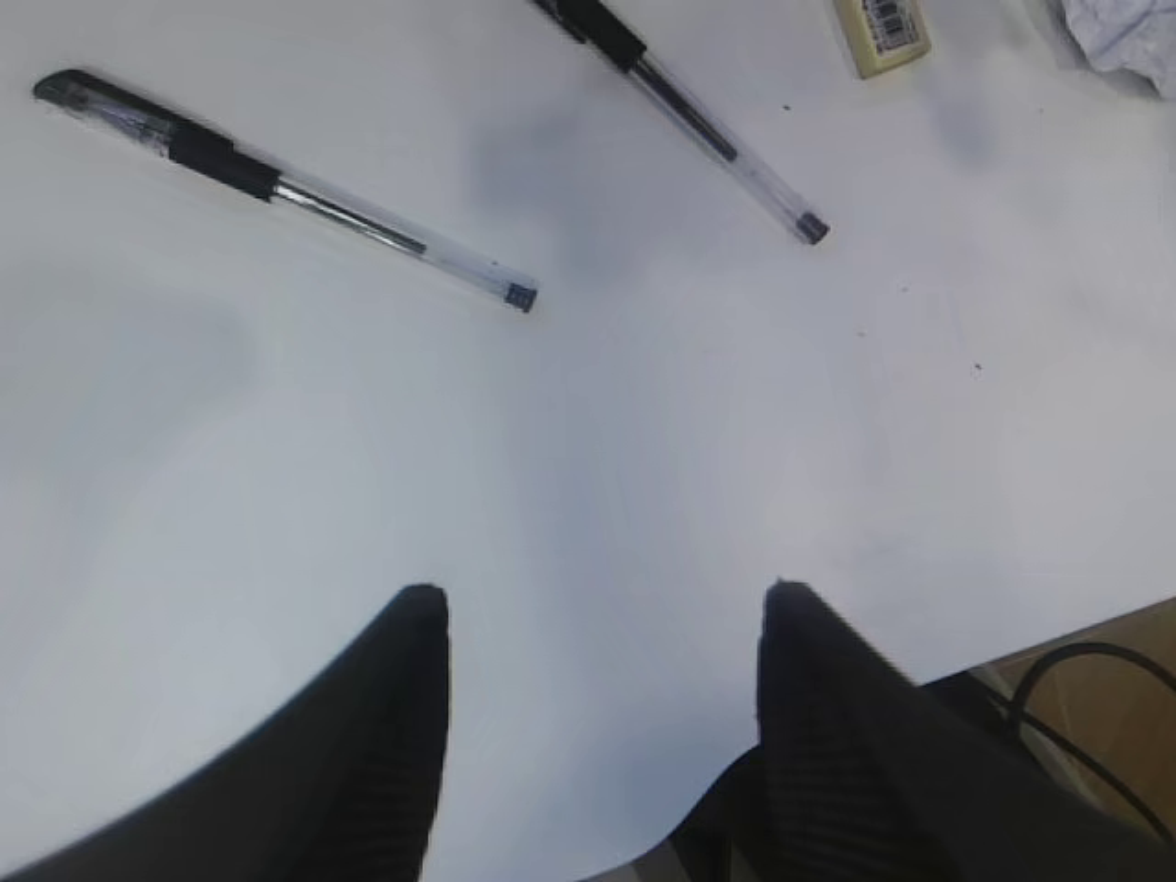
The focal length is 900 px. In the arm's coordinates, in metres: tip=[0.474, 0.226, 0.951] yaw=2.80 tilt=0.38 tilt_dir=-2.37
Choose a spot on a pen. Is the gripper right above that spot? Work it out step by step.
Pen: at (79, 92)
Spot straight below the gripper: (506, 494)
Offset right in the image ≈ -0.120 m
Offset up in the image ≈ 0.117 m
Image right, in the arm's axes = (cos(yaw), sin(yaw)) = (cos(2.80), sin(2.80)) = (-0.942, 0.335)
Image up, in the arm's axes = (-sin(yaw), cos(yaw)) = (-0.335, -0.942)
Move = offset right × image right + offset up × image up = -0.120 × (-0.942, 0.335) + 0.117 × (-0.335, -0.942) = (0.074, -0.150) m
Target = tip + move = (0.474, 0.226) + (0.074, -0.150) = (0.548, 0.076) m
Distance to move = √(0.074² + (-0.150)²) = 0.167 m
Lined up (within 0.02 m)? 0.167 ≥ 0.02, so no
